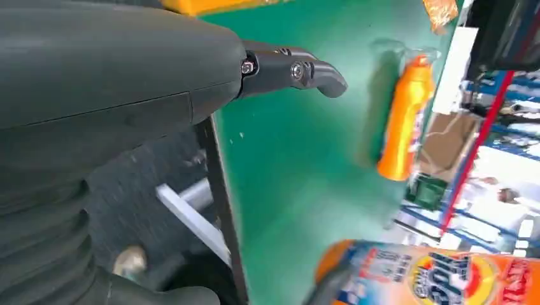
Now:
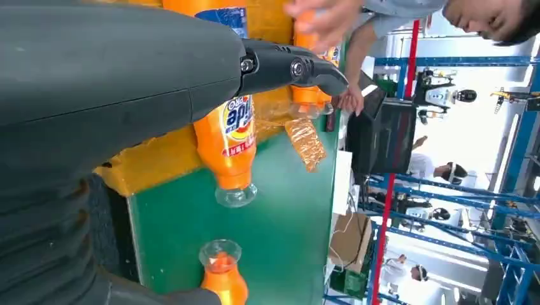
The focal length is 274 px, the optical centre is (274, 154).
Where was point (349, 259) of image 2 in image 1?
[443, 165]
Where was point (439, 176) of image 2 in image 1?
out of view
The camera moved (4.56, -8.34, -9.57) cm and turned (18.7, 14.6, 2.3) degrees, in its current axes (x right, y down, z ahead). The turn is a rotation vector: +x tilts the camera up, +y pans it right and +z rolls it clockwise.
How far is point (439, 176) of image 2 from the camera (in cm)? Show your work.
In image 1: out of view, so can't triangulate
Depth by eye ≈ 288.9 cm
